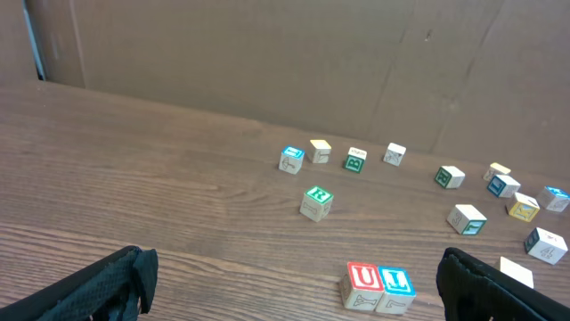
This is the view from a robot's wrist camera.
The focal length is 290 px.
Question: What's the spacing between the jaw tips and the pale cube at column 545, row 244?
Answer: roughly 44.3 cm

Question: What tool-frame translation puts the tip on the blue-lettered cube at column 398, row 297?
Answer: 10.3 cm right, 15.4 cm down, 11.1 cm forward

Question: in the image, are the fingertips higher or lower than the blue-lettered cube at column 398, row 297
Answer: higher

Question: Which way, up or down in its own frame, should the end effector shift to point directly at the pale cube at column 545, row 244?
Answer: down

